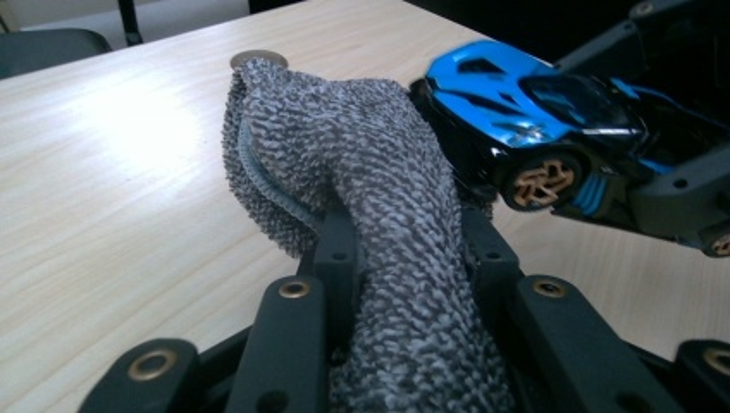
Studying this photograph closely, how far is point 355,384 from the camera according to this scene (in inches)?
2.26

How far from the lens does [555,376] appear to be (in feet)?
0.157

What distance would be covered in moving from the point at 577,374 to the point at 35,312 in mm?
209

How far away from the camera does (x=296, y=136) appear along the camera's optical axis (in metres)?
0.091

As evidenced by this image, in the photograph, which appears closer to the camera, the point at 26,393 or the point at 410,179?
the point at 410,179

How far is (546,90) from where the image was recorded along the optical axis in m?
0.121

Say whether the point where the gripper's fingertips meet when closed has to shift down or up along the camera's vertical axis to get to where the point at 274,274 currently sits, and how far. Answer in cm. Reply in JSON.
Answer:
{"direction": "down", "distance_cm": 2.7}

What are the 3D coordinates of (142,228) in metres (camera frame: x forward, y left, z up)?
(0.198, 0.119, -0.011)

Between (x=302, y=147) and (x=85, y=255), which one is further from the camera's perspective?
(x=85, y=255)

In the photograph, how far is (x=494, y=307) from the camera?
2.67 inches

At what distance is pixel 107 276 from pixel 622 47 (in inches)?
9.76

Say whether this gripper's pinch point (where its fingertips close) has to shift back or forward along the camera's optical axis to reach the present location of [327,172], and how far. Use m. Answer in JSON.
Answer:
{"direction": "back", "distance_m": 0.028}

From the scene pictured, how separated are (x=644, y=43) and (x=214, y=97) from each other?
10.46 inches

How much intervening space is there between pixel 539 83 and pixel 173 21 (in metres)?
1.339

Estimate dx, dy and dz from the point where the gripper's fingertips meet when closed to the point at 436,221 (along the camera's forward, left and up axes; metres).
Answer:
(-0.042, -0.004, 0.005)

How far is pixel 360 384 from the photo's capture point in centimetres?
5.7

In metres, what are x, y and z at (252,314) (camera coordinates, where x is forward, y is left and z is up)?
(0.176, 0.053, -0.051)

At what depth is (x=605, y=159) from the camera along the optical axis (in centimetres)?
10.3

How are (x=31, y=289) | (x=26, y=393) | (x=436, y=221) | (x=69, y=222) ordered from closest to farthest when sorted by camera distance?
1. (x=436, y=221)
2. (x=26, y=393)
3. (x=31, y=289)
4. (x=69, y=222)

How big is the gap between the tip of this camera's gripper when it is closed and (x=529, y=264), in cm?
13.7

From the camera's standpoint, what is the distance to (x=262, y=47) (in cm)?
34.6

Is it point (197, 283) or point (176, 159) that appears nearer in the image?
point (197, 283)

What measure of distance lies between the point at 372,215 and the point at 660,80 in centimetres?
15.6

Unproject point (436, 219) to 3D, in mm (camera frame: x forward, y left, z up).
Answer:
(71, -14, -2)

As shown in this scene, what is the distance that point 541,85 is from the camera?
0.123 m

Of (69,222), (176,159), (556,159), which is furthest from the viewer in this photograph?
(176,159)
